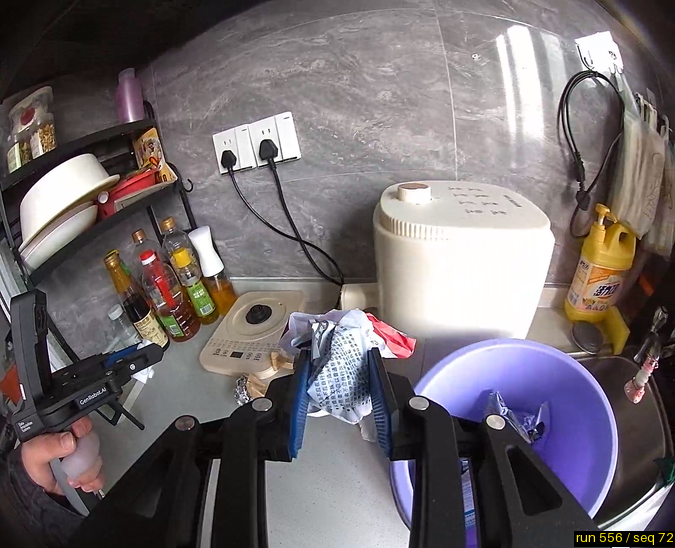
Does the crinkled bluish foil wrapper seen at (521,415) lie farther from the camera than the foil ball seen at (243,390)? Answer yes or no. no
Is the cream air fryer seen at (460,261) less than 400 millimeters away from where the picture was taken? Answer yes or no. yes
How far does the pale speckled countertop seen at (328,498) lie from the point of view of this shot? 235 millimeters
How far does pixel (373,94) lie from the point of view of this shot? 314 millimeters
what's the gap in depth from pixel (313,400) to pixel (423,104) 195 millimeters
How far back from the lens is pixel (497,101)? 263 millimeters
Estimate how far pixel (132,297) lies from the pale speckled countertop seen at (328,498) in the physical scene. 509 millimeters
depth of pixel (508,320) 221 millimeters
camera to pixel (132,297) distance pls 414 millimeters
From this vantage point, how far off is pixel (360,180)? 407 millimeters
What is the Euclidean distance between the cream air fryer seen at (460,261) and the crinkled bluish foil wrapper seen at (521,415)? 183 millimeters
